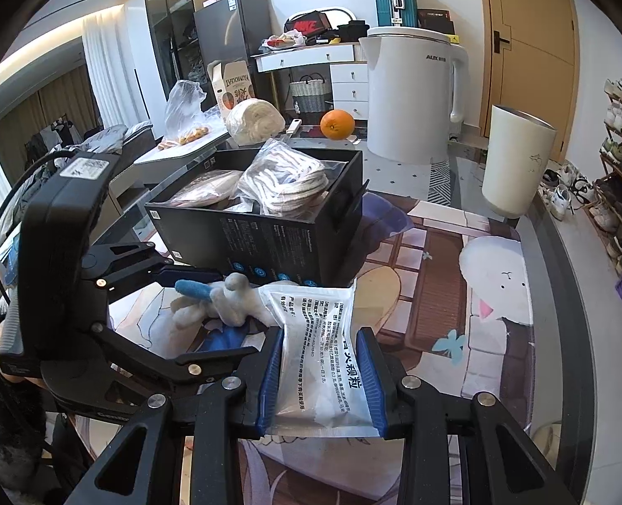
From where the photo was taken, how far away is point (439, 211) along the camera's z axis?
10.25 inches

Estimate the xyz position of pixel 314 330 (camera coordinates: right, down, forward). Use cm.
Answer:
(0.2, 3.8, 12.2)

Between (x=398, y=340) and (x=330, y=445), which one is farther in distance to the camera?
(x=398, y=340)

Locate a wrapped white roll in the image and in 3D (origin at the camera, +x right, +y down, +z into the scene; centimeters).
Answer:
(254, 122), at (-12.0, -27.8, 48.3)

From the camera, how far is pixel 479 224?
9.36 inches

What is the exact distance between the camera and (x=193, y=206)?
0.209m

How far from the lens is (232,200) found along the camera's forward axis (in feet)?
0.749

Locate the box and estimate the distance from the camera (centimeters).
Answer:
(258, 234), 16.6 centimeters

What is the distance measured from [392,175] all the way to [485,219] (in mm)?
143

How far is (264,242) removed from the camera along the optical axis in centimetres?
16.9

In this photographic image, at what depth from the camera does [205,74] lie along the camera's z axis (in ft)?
6.517

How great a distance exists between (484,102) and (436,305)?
2.342 meters

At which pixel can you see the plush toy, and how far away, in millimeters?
[229, 300], 167 millimeters

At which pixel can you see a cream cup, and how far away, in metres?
(516,159), 0.194 metres

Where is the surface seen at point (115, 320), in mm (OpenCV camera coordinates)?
(-202, 65, 198)

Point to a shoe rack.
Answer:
(620, 159)

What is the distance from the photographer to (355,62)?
145.7 centimetres

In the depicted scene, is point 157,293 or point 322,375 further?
point 157,293

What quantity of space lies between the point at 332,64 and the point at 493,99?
4.502ft

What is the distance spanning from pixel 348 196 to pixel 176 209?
13.8 cm

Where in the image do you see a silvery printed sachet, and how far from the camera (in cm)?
(321, 367), 10.8 cm

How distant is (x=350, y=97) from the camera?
1.676 m

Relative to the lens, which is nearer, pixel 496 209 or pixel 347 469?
pixel 347 469
